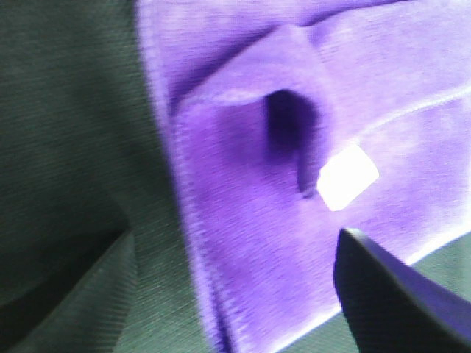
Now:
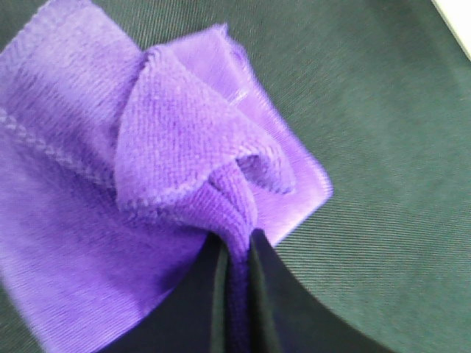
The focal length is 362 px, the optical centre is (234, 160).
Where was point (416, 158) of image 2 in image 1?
out of view
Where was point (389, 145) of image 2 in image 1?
out of view
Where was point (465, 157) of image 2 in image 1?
out of view
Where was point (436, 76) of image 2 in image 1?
out of view
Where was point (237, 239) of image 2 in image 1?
moved
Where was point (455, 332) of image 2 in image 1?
out of view
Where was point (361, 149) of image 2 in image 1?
out of view
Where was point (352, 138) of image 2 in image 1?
out of view
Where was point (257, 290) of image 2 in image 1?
on the gripper
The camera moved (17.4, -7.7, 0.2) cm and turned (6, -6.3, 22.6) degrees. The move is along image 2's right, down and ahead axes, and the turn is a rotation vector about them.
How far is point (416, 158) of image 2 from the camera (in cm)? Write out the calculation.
Same point in image 1: out of view, so can't triangulate
Estimated depth ≈ 30.0 cm
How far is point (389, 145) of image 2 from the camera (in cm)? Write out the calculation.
Same point in image 1: out of view, so can't triangulate
Estimated depth ≈ 28.8 cm
